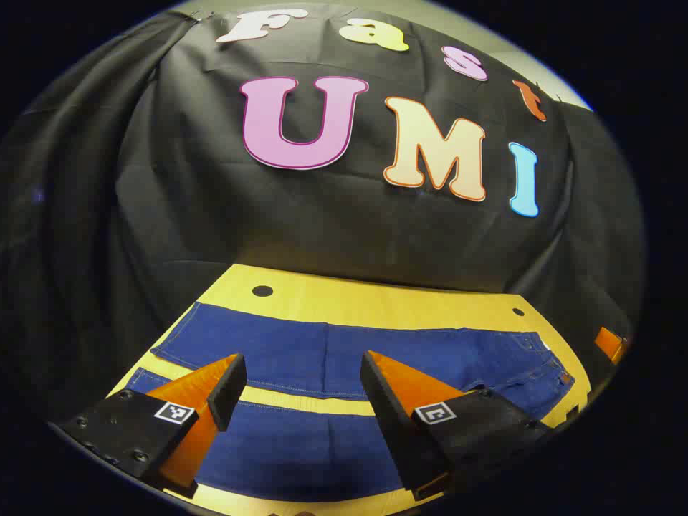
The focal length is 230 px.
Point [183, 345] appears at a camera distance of 27.5 cm.
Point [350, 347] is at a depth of 36.5 cm.
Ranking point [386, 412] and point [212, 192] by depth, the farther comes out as point [212, 192].
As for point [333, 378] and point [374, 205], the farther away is point [374, 205].
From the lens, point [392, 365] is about 12.0 cm away.
